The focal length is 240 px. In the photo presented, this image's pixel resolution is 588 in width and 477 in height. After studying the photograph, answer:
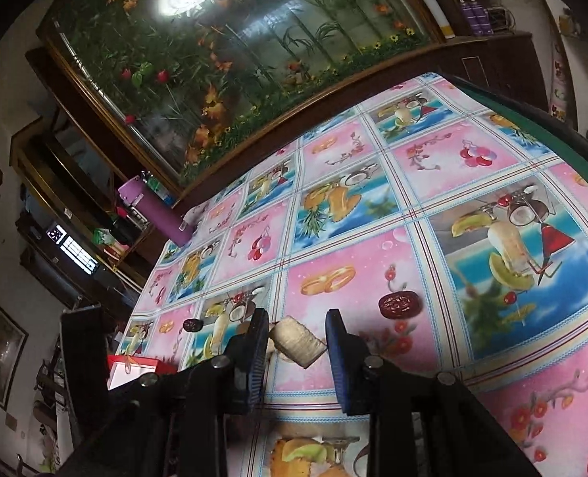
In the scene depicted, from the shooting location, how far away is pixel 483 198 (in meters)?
0.16

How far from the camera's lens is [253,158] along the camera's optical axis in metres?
1.25

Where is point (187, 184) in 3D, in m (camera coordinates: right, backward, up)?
(-0.688, -1.449, 0.359)

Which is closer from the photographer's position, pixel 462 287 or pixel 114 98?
pixel 462 287

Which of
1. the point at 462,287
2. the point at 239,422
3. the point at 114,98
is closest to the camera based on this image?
the point at 462,287

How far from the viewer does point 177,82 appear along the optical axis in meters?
1.03

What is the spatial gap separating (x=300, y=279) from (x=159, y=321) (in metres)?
0.30

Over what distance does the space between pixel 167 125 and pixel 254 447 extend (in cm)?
155.7

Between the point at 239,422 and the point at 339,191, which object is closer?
the point at 239,422

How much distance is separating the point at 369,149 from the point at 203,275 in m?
0.33

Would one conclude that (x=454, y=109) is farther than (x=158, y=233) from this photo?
No

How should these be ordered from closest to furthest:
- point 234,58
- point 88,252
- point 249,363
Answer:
1. point 249,363
2. point 234,58
3. point 88,252

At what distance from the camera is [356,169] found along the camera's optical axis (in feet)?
1.04

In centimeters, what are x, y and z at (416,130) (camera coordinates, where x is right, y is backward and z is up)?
(17.3, -29.2, 15.6)

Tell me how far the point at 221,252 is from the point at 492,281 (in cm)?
36.8

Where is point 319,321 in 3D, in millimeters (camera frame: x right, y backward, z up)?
(20, -186, -66)

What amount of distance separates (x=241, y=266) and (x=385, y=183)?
8.21 inches

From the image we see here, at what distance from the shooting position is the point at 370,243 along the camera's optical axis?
0.21 m

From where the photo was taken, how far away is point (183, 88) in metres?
1.06

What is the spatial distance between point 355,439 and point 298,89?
1.32 m

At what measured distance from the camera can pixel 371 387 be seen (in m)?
0.07

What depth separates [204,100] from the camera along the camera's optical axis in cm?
111.9

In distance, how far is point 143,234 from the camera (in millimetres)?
1516
